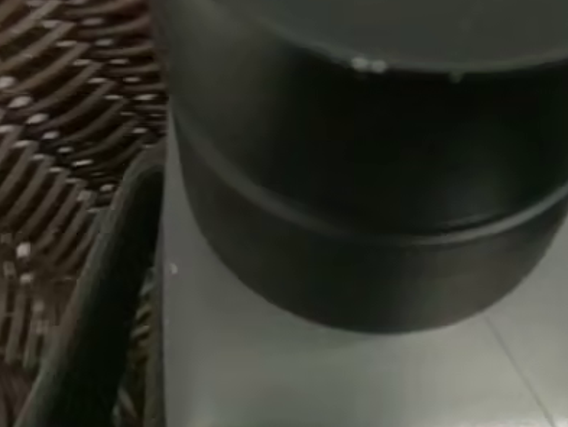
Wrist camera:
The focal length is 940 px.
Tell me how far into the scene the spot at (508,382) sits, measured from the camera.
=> ~7.3 centimeters
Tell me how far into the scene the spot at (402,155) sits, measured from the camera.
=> ~5.1 centimeters
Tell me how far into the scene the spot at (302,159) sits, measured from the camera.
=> ~5.4 centimeters
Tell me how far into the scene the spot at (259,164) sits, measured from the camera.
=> ~5.6 centimeters
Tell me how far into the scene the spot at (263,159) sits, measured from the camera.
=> ~5.6 centimeters
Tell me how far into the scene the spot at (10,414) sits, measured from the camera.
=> ~18.0 centimeters
